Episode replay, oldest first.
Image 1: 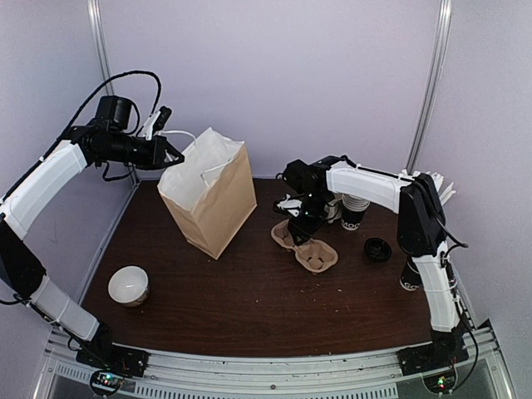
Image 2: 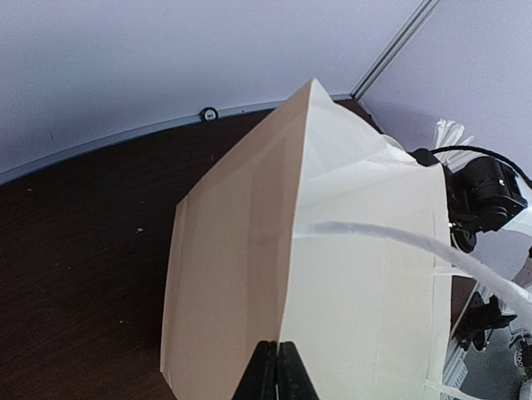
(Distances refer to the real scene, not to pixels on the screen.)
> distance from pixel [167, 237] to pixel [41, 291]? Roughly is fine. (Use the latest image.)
About 22 centimeters, straight-line.
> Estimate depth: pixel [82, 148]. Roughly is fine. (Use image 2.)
It's 42 centimeters away.
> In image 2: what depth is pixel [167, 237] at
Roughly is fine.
Pixel [167, 237] sits about 41 centimeters away.
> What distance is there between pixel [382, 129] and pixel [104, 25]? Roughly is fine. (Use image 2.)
Looks like 84 centimeters.
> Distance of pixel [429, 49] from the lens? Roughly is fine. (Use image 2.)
The camera is 64 centimeters from pixel [429, 49].
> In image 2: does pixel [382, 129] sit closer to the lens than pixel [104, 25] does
No.
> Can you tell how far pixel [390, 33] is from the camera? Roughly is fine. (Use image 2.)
I'd estimate 66 centimeters.
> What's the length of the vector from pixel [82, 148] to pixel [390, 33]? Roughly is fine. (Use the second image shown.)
They're about 83 centimeters apart.
